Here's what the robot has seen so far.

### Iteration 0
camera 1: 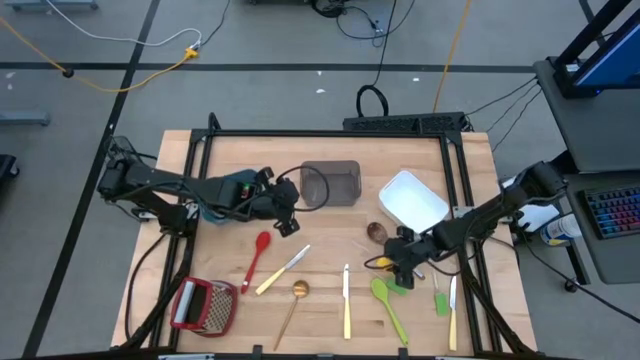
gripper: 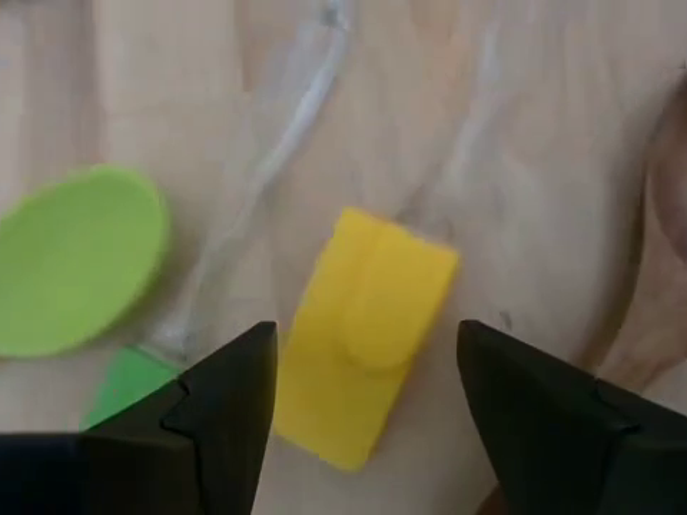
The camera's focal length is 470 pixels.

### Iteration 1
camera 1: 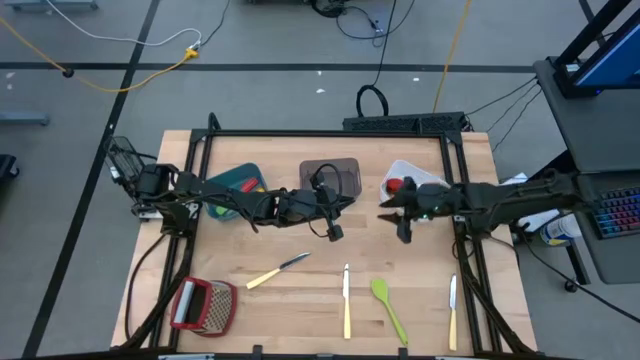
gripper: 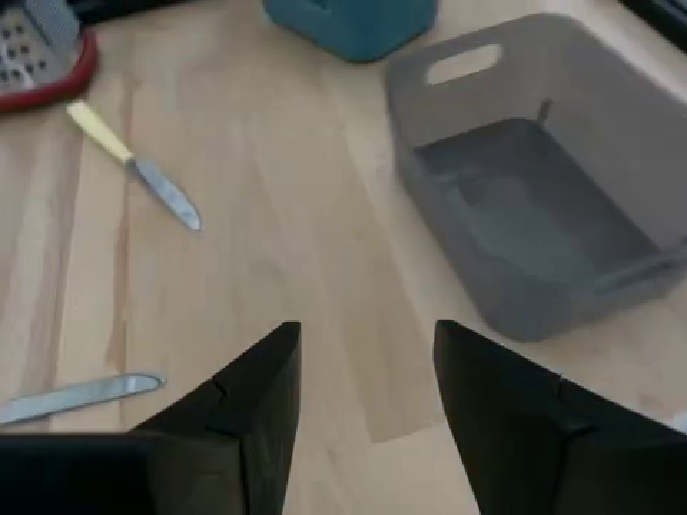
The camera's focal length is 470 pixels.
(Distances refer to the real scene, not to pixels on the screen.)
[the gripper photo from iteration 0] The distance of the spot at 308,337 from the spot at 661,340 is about eighty-one millimetres.

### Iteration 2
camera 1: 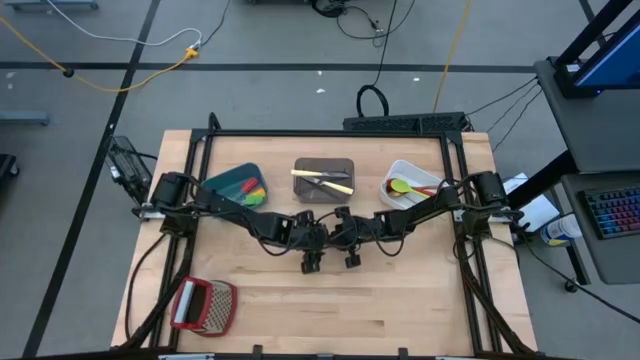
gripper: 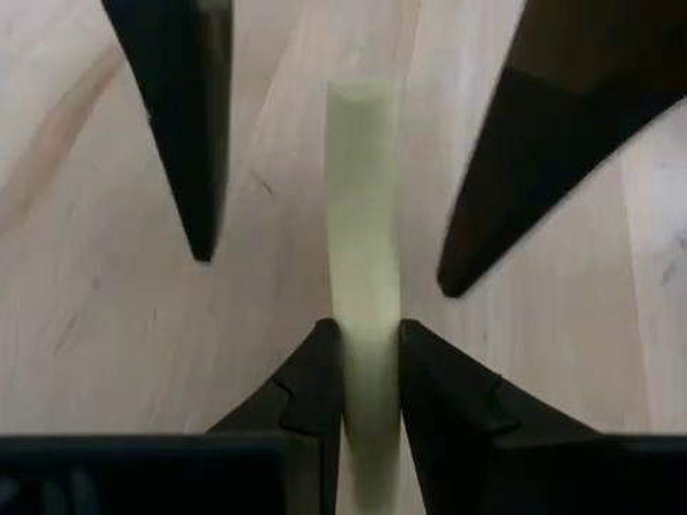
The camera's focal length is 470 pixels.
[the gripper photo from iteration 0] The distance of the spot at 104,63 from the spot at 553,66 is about one hundred thirty millimetres.
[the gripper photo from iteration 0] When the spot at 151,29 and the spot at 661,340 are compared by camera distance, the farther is the spot at 151,29.
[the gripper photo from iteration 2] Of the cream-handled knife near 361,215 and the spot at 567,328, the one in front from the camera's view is the cream-handled knife near 361,215.
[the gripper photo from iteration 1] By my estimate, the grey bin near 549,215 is three hundred twenty-four millimetres from the camera.
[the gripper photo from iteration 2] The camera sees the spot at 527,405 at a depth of sixty-six millimetres.
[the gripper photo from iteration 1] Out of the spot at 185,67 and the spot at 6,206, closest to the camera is the spot at 6,206.
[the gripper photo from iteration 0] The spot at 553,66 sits one hundred twenty-two millimetres from the camera.
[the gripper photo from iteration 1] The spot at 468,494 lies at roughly two hundred thirty-two millimetres from the camera.
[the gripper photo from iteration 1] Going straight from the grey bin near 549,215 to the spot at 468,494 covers one hundred ninety millimetres.
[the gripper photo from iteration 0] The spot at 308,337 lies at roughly one hundred eighteen millimetres from the camera.
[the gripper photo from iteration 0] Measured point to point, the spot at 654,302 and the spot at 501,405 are fifty millimetres apart.
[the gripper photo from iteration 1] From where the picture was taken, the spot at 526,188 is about three hundred forty millimetres away.
